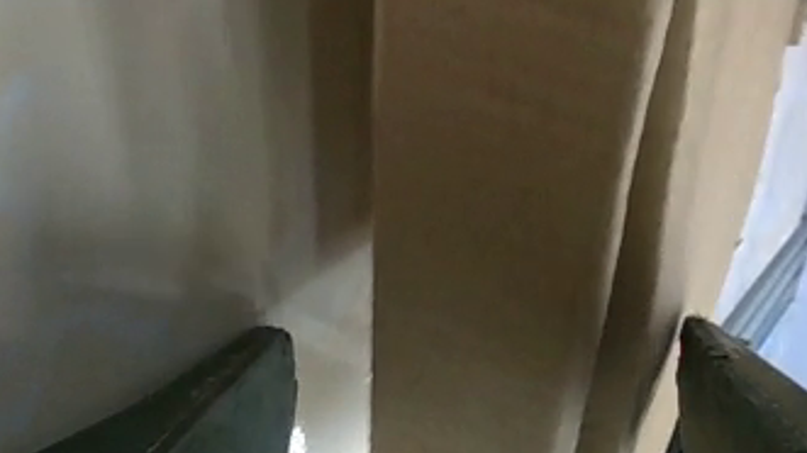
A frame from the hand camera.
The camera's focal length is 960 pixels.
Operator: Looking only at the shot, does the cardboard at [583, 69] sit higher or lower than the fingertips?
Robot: Higher.
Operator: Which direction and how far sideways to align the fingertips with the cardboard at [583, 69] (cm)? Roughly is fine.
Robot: Right by 1 cm.
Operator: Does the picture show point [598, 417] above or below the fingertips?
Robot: Below.
